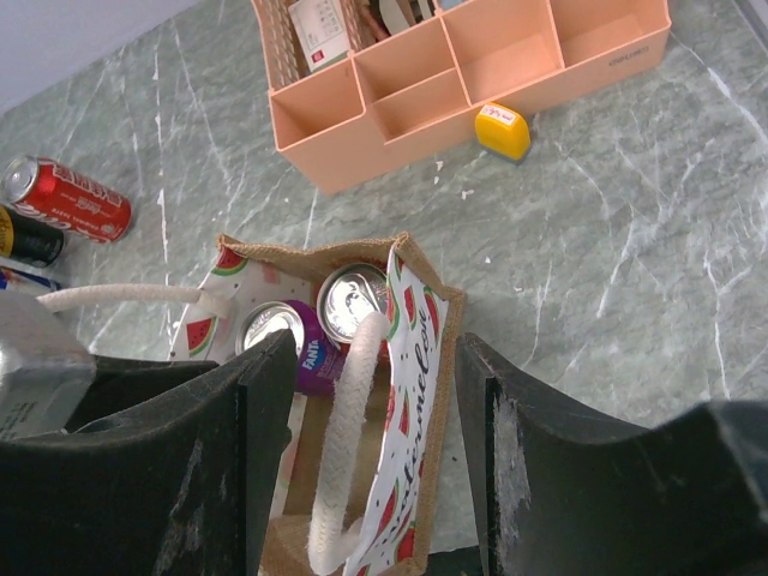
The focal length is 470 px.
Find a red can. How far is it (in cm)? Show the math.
Pixel: (43, 191)
Opposite edges: (55, 227), (77, 173)
Apparent size = sqrt((77 - 55)^2 + (227 - 173)^2) = 58 px
True size ≈ 6.3 cm
Distance from the camera = focal length * true size / apparent size = 470 * 6.3 / 58 = 51.1 cm
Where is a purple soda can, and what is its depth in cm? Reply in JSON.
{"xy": [321, 359], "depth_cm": 32.1}
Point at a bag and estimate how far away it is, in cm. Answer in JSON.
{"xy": [334, 501], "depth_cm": 22.1}
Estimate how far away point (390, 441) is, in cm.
24.6
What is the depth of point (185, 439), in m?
0.075
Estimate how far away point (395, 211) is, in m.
0.446
